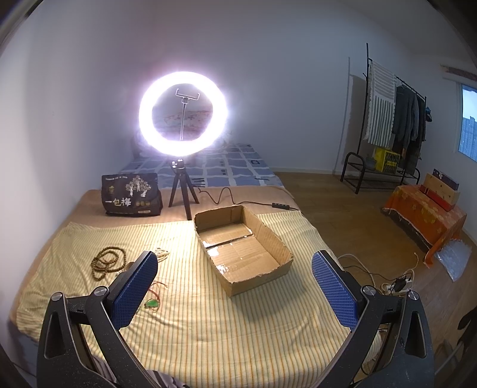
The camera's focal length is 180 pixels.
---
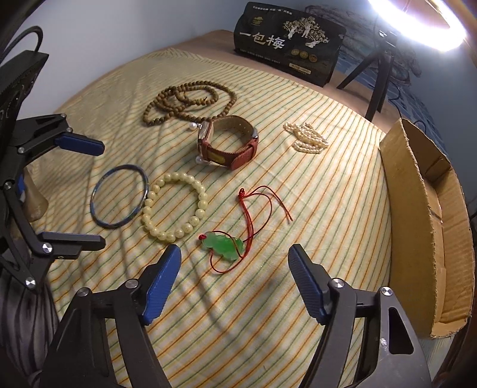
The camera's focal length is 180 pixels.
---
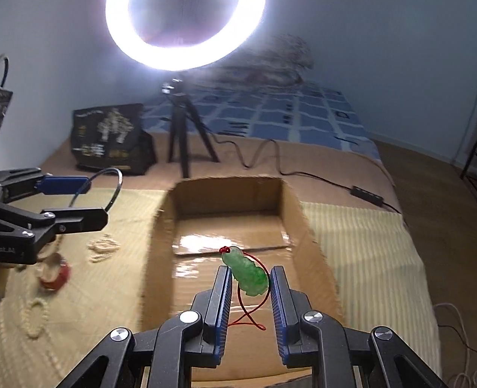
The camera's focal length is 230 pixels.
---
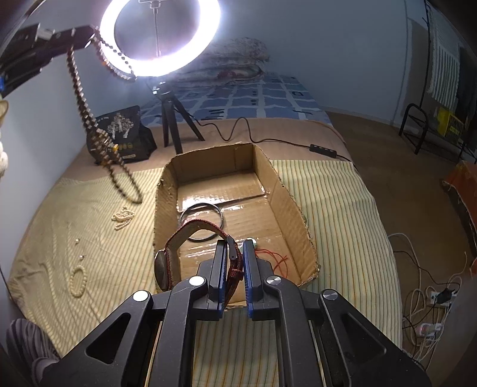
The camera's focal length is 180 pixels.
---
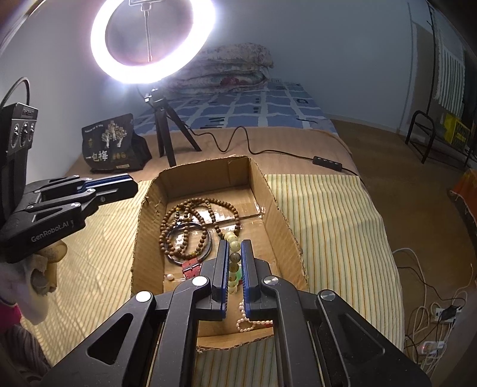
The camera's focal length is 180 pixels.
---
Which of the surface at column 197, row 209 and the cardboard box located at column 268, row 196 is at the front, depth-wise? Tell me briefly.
The cardboard box located at column 268, row 196, I think.

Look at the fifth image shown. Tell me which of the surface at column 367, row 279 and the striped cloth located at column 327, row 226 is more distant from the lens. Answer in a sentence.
The striped cloth located at column 327, row 226 is further.

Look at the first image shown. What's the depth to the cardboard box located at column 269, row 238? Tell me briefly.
Maybe 18.9 in.

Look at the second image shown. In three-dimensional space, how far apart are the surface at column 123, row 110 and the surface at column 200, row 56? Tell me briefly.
Best guess: 8.9 in.

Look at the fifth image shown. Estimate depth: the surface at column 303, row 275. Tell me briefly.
Roughly 6.0 in.

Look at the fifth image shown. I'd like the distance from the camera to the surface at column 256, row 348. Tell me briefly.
Approximately 5.9 in.

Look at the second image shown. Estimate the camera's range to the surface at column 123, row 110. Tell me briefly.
Roughly 8.3 in.

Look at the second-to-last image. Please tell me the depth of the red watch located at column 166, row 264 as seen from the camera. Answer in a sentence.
The depth is 4.6 in.

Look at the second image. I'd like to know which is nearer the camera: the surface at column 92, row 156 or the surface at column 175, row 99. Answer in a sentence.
The surface at column 92, row 156 sits closer.

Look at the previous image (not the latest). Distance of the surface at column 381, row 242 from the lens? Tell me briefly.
9.1 in or so.

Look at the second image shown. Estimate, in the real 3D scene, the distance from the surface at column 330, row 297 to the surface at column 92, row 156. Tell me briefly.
Around 10.3 in, point to point.

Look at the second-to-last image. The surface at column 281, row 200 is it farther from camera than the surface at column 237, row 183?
no

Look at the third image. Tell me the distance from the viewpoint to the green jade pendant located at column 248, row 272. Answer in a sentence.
That's 4.6 in.

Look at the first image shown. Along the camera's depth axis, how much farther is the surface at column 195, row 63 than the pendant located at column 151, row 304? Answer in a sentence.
Depth difference is 41.0 in.

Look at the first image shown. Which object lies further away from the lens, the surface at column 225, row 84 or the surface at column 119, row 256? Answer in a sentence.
The surface at column 225, row 84 is more distant.

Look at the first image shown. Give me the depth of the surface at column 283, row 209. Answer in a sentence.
It's 27.0 in away.

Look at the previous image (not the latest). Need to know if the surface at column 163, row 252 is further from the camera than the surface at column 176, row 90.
no

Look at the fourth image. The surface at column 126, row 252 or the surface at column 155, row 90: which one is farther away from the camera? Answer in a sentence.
That's the surface at column 155, row 90.

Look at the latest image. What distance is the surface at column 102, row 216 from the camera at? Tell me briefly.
12.5 in.

